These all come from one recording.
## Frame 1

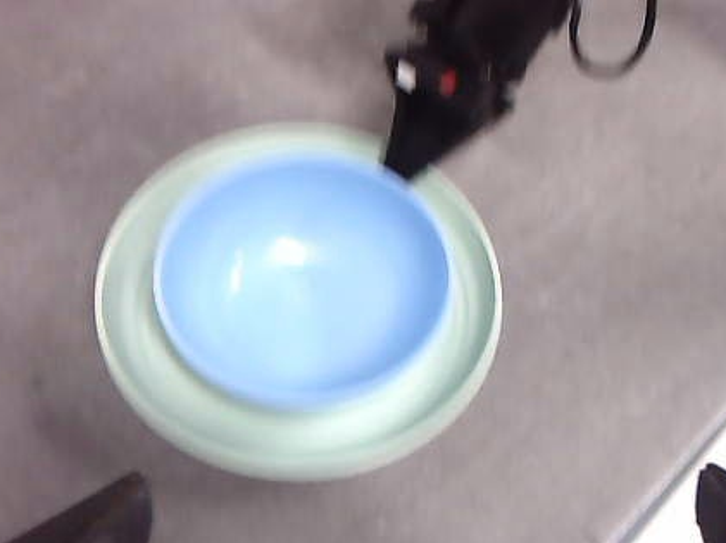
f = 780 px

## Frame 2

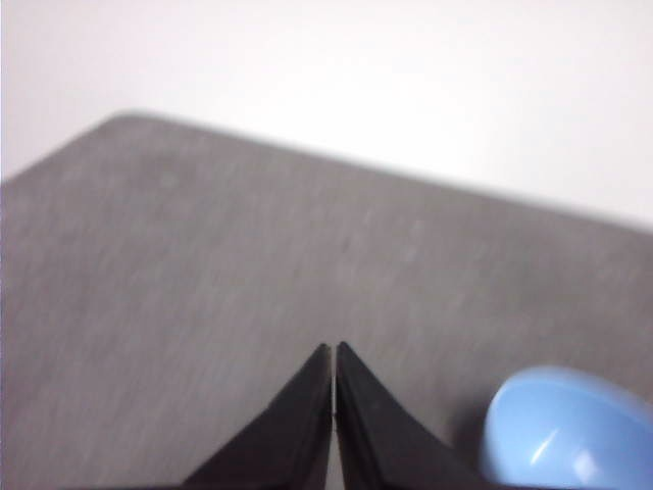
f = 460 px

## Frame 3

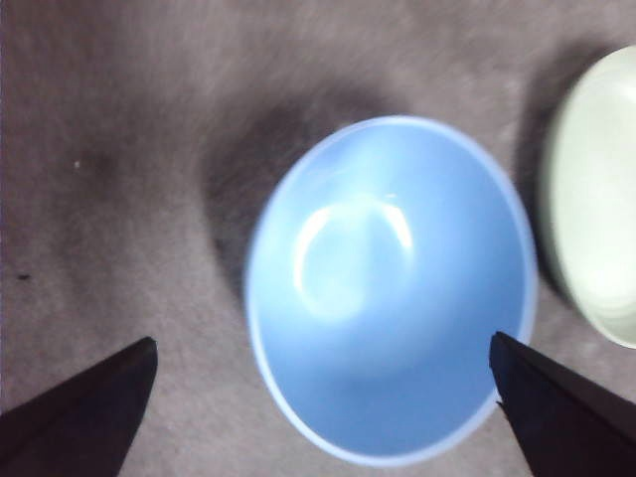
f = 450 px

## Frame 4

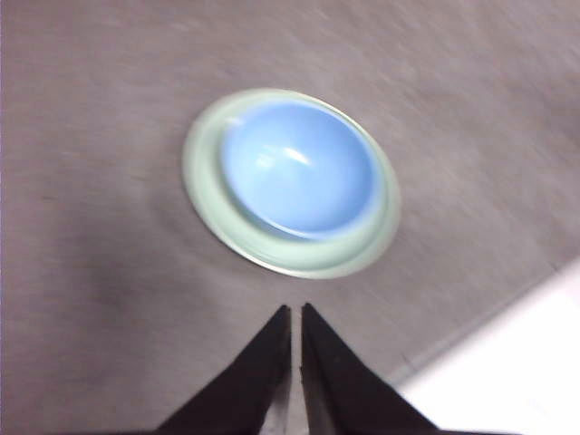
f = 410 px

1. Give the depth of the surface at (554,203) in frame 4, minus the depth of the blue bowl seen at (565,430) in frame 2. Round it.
7 inches.
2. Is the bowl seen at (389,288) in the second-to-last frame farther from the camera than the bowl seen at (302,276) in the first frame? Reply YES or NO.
NO.
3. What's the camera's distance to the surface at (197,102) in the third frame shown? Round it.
Approx. 8 inches.
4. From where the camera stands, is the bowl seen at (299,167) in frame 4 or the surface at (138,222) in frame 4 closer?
The surface at (138,222) in frame 4.
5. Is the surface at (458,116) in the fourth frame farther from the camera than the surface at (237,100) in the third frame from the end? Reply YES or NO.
NO.
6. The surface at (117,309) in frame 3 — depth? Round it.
Approx. 7 inches.
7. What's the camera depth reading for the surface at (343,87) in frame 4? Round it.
Approx. 19 inches.
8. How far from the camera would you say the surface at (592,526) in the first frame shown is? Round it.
Approx. 15 inches.
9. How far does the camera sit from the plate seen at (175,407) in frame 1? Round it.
Approx. 15 inches.
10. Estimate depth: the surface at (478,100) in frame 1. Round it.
Approx. 17 inches.
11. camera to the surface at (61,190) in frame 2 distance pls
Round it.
Approx. 19 inches.
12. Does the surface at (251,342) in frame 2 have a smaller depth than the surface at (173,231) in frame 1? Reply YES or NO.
YES.
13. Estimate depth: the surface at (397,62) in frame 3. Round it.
Approx. 10 inches.
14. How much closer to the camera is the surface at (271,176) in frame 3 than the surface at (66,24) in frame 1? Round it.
13 inches.
